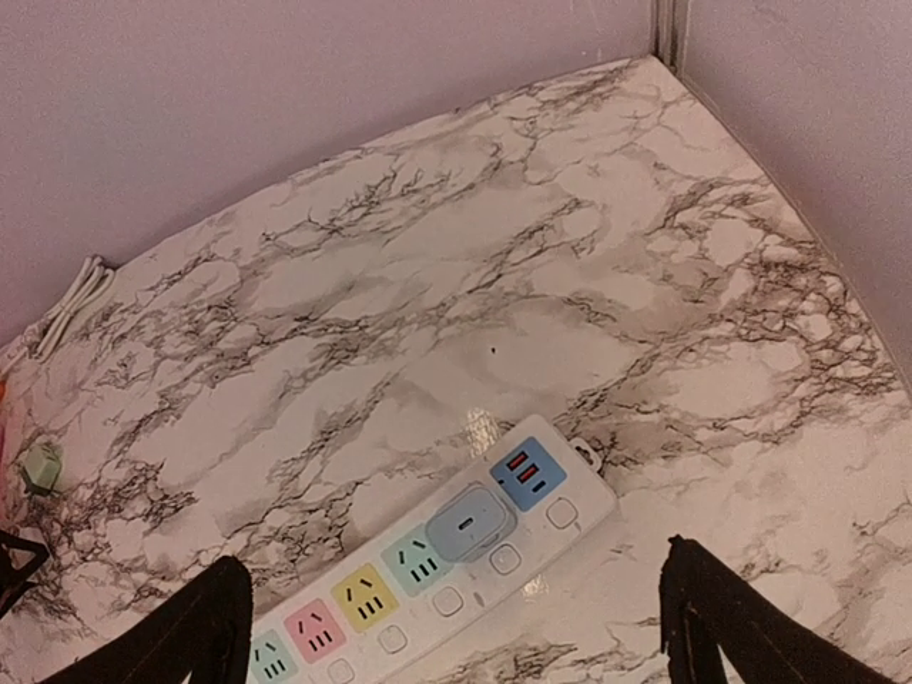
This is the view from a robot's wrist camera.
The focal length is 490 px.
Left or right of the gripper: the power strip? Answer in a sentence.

To grasp the power strip, the jaws have to slide left.

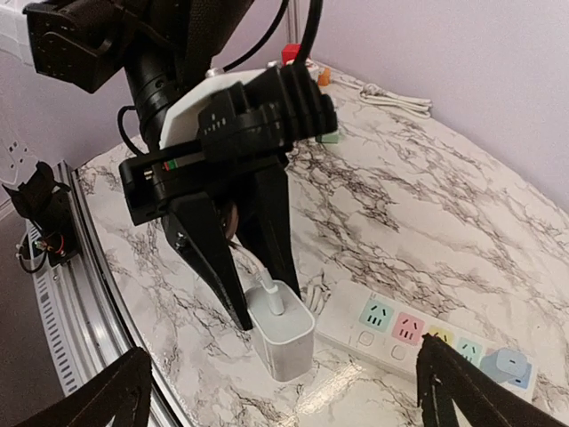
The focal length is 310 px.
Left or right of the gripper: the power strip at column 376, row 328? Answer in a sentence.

To grasp the power strip at column 376, row 328, the jaws have to slide right.

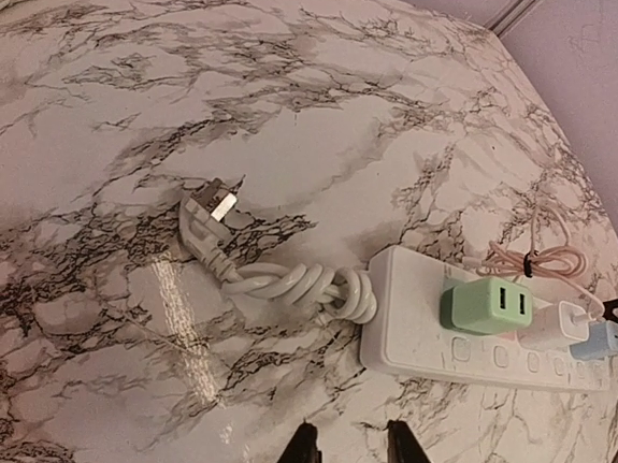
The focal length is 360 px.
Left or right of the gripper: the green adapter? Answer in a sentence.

To grasp the green adapter, the jaws have to slide right.

